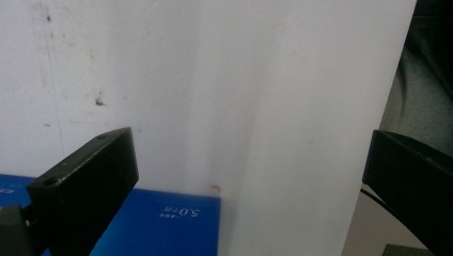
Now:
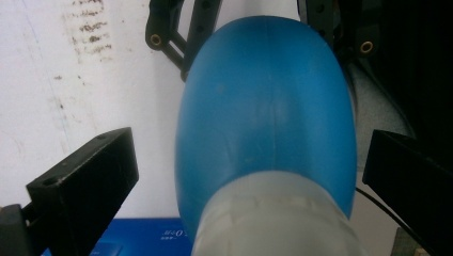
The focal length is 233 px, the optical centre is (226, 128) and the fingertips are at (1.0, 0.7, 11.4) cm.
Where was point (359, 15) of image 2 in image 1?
out of view
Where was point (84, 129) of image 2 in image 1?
[77, 56]
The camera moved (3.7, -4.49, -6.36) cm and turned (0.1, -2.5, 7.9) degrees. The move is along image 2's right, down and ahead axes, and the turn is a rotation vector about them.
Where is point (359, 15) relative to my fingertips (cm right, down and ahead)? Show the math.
Match in image 1: out of view, so can't triangulate
Depth ≈ 9.6 cm
Right of the camera = (x - centre x) × depth / focal length = (359 - 226) × 9.6 / 233 = 5.5 cm
Down from the camera = (y - centre y) × depth / focal length = (15 - 128) × 9.6 / 233 = -4.7 cm
Offset = (right, down, depth) - fingertips = (5.5, -4.7, 9.6) - (1.0, 0.7, 11.4) = (4.5, -5.4, -1.8) cm
Between the fingers? no
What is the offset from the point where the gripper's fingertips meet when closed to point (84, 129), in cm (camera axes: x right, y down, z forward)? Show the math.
Match in image 1: (77, 56)
Lens distortion: small
Without the rotation = (77, 56) rotated by (-0.1, 2.5, -7.9) degrees = (83, 78)
Shift in y = 78 - 129 = -51 px
Pixels from centre = 78 - 128 = -50 px
Depth = (focal length × move down - pixels from centre × move ahead) / shift = (233 × (-4.49) - (-50) × (-6.36)) / (-51) = (-1046.17 - 318) / (-51) = -1364.17 / (-51) = 26.7 cm
Right of the camera = (x - centre x) × depth / focal length = (84 - 226) × 26.7 / 233 = -16.3 cm
Down from the camera = (y - centre y) × depth / focal length = (129 - 128) × 26.7 / 233 = 0.1 cm
Offset = (right, down, depth) - fingertips = (-16.3, 0.1, 26.7) - (1.0, 0.7, 11.4) = (-17.3, -0.6, 15.3) cm
Between the fingers? no
